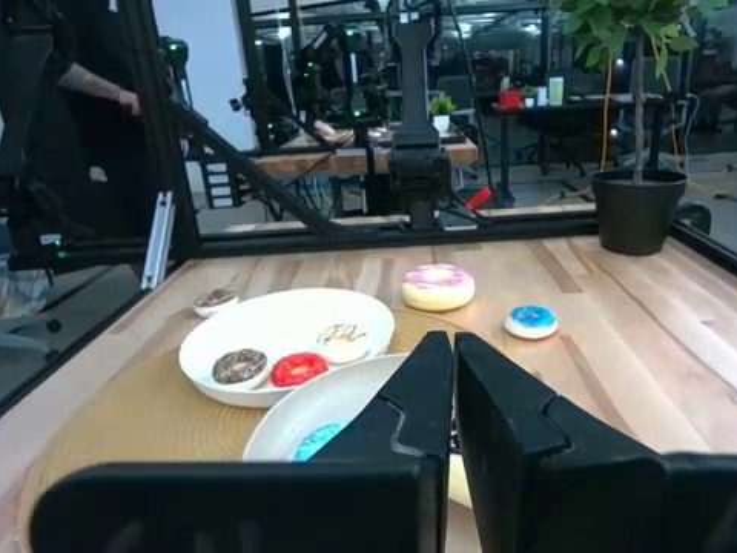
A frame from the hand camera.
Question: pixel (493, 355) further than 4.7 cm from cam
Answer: Yes.

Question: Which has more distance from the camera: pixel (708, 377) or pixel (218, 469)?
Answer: pixel (708, 377)

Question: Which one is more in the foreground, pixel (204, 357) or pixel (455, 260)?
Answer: pixel (204, 357)

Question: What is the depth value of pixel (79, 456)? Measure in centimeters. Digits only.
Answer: 36.4

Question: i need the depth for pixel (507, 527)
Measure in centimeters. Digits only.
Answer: 6.8

